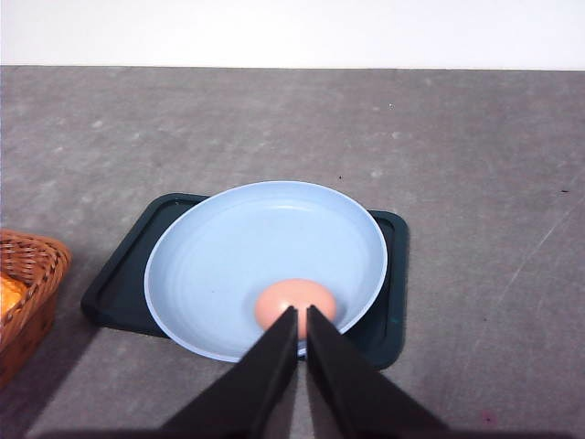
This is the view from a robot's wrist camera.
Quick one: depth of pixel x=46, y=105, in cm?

In this image, the depth of pixel x=46, y=105 is roughly 66.1 cm.

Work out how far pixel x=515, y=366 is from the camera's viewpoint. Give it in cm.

Pixel x=515, y=366 has a depth from the camera of 29.1 cm.

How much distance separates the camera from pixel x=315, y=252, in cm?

The range from the camera to pixel x=315, y=252 is 37.3 cm.

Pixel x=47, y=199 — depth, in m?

In this image, the depth of pixel x=47, y=199 is roughly 0.475 m.

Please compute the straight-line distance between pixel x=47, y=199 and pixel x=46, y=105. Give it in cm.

The vector from pixel x=47, y=199 to pixel x=46, y=105 has a length of 27.1 cm.

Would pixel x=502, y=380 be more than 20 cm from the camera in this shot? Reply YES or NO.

YES

